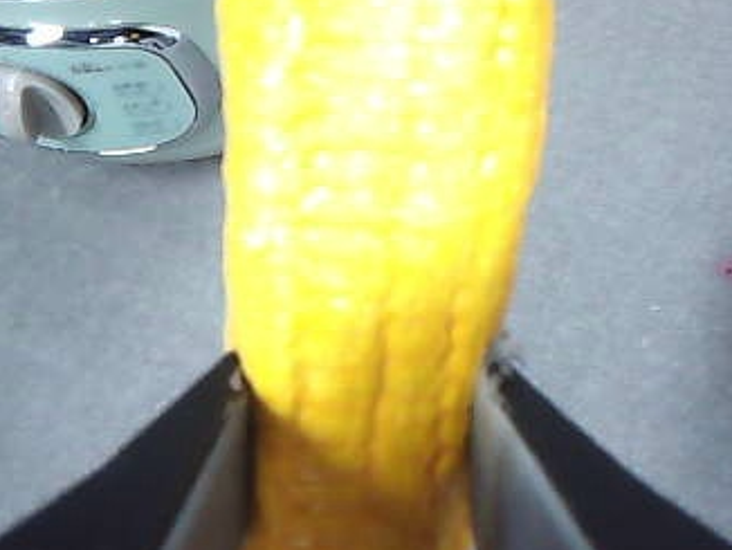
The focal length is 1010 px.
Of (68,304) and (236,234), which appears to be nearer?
(236,234)

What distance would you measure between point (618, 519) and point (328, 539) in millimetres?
43

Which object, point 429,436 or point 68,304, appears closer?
point 429,436

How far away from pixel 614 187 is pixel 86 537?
1.165 feet

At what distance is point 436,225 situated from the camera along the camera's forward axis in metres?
0.110

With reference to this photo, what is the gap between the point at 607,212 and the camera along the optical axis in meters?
0.410

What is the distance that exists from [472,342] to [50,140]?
0.302 metres

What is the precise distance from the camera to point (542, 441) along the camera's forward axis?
0.350 feet

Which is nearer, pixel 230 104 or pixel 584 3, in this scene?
pixel 230 104

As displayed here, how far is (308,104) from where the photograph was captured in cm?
10.6

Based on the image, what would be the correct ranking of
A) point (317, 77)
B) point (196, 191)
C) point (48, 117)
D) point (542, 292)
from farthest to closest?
point (196, 191)
point (542, 292)
point (48, 117)
point (317, 77)

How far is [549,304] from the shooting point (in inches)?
15.73

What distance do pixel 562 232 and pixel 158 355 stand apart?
0.170 metres

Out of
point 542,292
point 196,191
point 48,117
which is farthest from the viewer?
point 196,191

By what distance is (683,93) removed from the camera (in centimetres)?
42.4

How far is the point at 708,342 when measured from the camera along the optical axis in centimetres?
38.8

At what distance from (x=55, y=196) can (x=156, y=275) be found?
0.061 meters

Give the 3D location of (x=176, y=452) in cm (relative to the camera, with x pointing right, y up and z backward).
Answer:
(-1.9, -1.7, -10.2)

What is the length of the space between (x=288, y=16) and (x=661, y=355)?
314 mm

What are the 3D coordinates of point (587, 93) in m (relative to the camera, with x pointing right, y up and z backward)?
(0.095, 0.078, -0.429)

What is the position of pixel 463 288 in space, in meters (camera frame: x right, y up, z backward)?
(0.011, -0.001, -0.113)

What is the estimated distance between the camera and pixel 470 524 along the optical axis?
0.129 meters

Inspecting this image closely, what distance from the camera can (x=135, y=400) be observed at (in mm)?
404
